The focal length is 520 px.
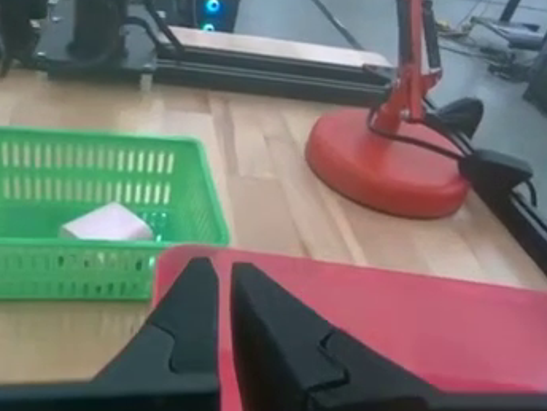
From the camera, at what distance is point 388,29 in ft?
11.963

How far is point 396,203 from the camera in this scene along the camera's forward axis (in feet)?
1.456

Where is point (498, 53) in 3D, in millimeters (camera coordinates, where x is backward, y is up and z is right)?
(-3906, 1064, 1547)

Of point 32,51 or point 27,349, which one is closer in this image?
point 27,349

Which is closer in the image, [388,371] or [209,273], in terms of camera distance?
[388,371]

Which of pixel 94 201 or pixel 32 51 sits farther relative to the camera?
pixel 32 51

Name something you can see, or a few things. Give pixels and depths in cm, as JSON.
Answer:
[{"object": "white packet", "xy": [104, 223], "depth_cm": 30.5}]

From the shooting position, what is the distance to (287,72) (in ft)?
2.023

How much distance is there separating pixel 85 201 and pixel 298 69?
35.2 cm

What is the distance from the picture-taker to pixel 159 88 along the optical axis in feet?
1.782

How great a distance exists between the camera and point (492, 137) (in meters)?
3.064

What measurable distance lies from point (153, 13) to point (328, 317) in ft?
1.299

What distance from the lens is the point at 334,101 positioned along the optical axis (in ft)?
1.999

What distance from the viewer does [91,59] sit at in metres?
0.504

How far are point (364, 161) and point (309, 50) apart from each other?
33.1cm

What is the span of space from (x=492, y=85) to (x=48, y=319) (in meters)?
3.934

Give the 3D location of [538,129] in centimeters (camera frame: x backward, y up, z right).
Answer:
(-329.6, 44.1, 152.1)

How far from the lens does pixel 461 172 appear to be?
48.2 cm
